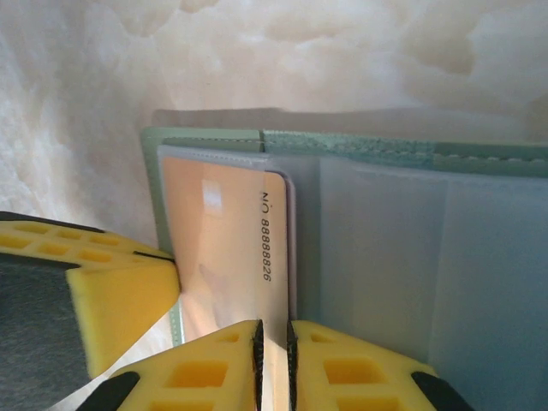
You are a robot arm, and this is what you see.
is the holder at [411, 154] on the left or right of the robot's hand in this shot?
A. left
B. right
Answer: B. right
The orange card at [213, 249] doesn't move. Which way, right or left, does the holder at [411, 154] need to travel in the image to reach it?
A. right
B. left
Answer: B. left
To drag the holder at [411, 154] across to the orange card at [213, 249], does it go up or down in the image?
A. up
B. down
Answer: B. down
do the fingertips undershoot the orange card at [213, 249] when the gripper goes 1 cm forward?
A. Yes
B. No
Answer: A. Yes
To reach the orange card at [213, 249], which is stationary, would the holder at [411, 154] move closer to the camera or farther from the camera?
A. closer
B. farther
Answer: B. farther
